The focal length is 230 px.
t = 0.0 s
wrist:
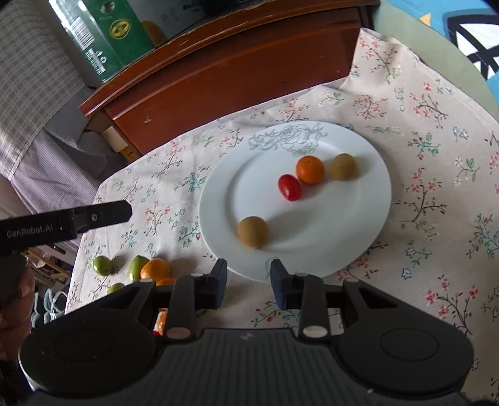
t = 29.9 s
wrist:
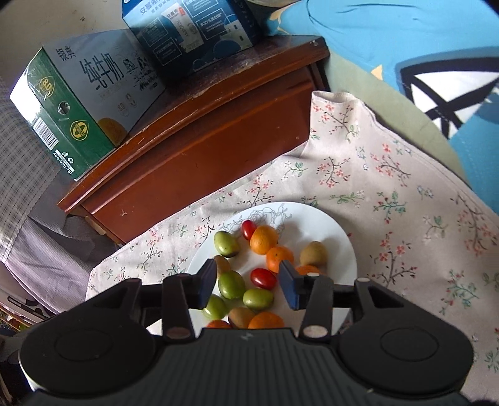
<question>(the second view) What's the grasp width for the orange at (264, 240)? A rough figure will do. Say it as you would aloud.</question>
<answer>three centimetres</answer>
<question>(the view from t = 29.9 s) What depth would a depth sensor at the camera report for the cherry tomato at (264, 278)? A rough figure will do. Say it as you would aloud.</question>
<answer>twenty-three centimetres</answer>
